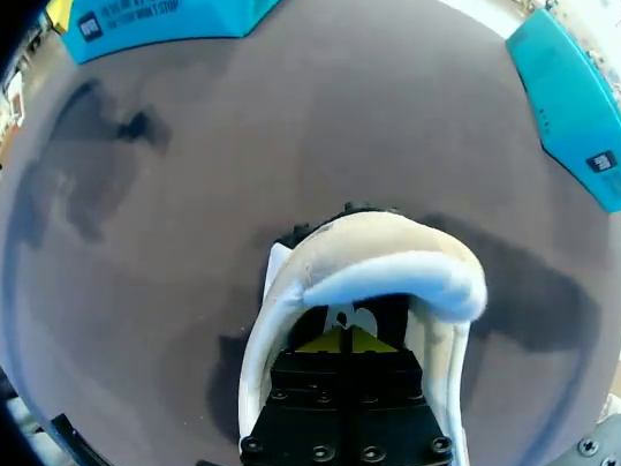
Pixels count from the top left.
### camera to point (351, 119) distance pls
7.2 in

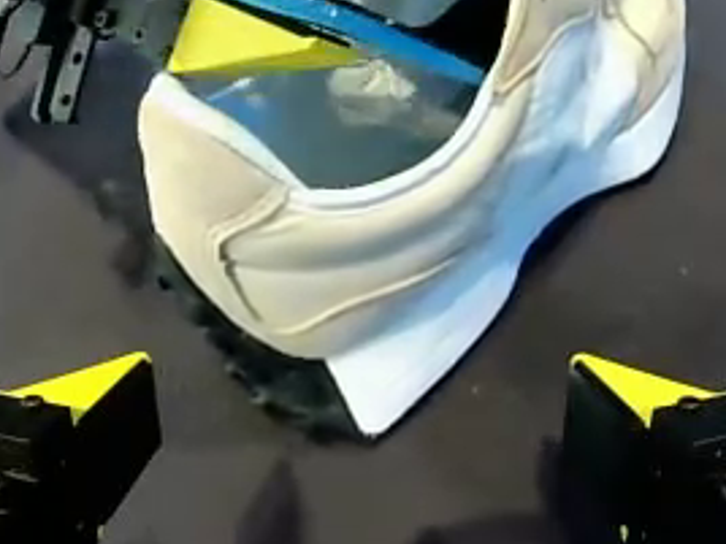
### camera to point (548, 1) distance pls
5.6 in

